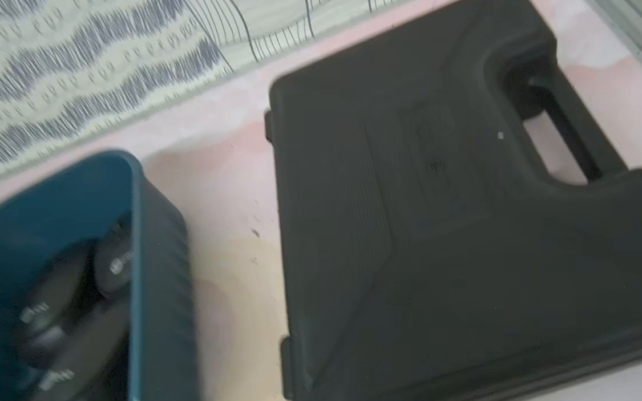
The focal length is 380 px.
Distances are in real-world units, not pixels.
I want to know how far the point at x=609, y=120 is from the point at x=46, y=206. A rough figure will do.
It's about 420 millimeters.
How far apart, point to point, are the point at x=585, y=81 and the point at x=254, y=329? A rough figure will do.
roughly 287 millimeters
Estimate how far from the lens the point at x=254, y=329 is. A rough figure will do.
Roughly 266 millimeters from the viewpoint.
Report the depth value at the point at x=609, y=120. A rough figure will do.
That's 235 millimeters.
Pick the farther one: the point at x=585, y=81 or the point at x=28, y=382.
I'd go with the point at x=28, y=382.
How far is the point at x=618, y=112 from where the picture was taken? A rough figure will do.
236 millimeters from the camera.
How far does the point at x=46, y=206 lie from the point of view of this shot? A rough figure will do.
Maybe 341 millimeters.
